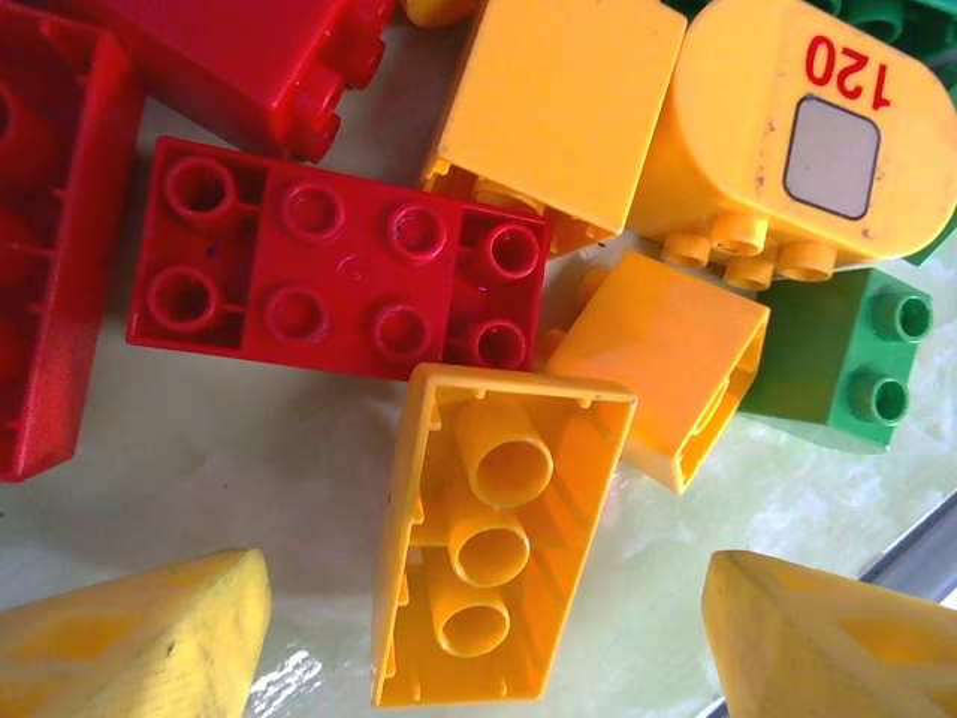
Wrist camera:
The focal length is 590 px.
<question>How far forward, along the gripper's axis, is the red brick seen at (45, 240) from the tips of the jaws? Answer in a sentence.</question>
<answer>Measured along the approach axis, the fingertips are short of the red brick seen at (45, 240) by 1.1 centimeters.</answer>
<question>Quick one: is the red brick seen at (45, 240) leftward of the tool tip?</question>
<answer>yep</answer>
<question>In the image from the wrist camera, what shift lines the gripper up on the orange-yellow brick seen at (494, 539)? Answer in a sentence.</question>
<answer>In the plane at right angles to the fingers, the tool must move to align with the orange-yellow brick seen at (494, 539) by 0.1 centimeters to the right and 0.2 centimeters up.</answer>
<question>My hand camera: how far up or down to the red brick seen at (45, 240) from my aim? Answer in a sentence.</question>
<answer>To bring the jaws onto the red brick seen at (45, 240) vertically in the wrist view, the gripper should travel 4.7 centimeters up.</answer>
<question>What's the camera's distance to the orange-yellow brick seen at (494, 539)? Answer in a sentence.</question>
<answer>Along the camera's viewing axis, the orange-yellow brick seen at (494, 539) is 9.3 centimeters out.</answer>
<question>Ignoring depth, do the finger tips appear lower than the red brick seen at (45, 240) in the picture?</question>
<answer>Yep.</answer>
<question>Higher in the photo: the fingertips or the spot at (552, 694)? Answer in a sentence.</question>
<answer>The fingertips are higher in the photo.</answer>
